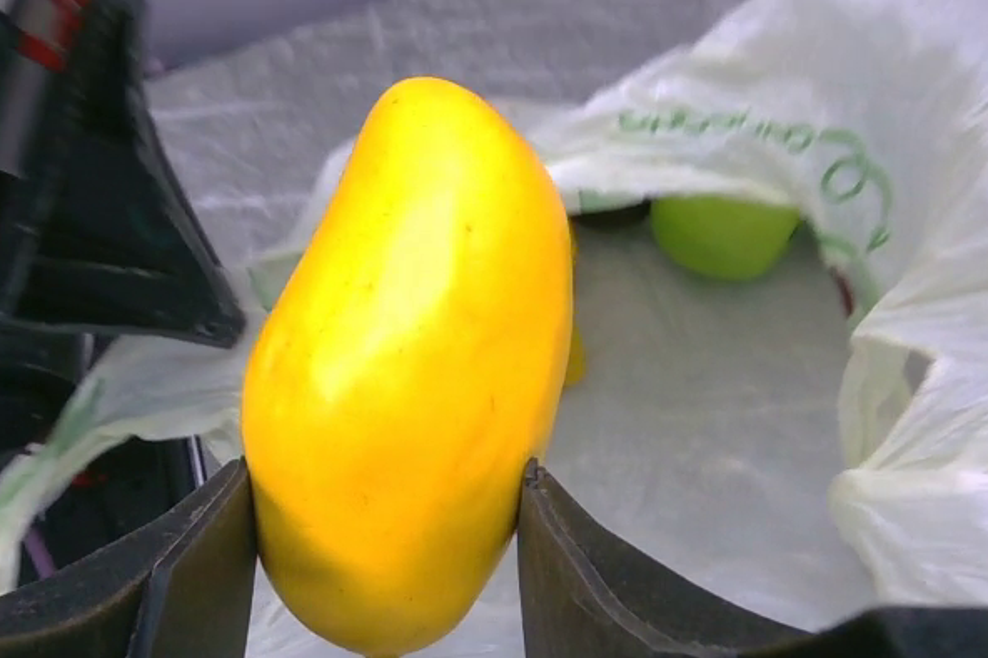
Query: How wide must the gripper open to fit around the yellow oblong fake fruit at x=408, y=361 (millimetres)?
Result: 60 mm
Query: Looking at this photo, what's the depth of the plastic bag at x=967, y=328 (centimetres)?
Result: 18.5 cm
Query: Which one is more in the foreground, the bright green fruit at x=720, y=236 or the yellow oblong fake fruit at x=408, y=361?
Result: the yellow oblong fake fruit
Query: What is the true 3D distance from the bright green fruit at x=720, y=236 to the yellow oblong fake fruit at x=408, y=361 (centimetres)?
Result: 27.9 cm
